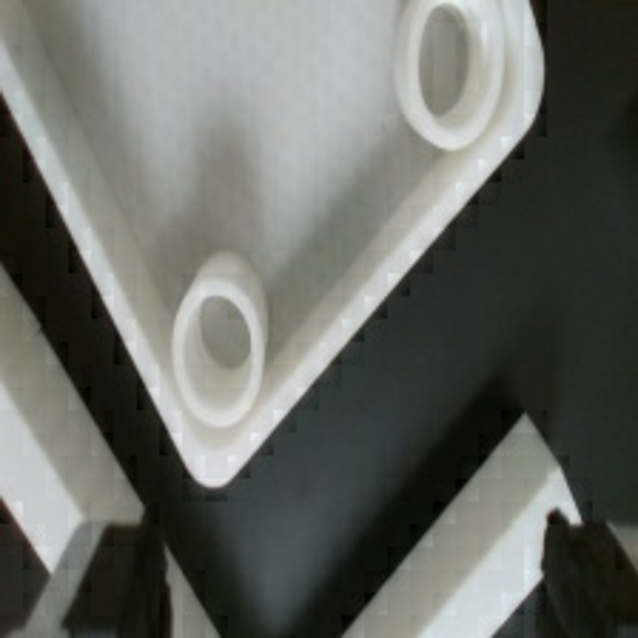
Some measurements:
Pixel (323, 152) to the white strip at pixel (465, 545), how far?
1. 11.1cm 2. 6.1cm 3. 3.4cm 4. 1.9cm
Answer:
1
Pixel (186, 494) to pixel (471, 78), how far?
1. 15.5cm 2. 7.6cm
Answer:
1
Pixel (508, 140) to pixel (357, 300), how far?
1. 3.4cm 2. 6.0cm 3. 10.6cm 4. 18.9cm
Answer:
2
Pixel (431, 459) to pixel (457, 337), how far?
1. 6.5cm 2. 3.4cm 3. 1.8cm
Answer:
2
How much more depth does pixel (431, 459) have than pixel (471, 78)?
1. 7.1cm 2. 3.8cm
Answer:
2
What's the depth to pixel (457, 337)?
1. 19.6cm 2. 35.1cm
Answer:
1
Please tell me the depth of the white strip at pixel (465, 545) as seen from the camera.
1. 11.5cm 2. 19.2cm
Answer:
2
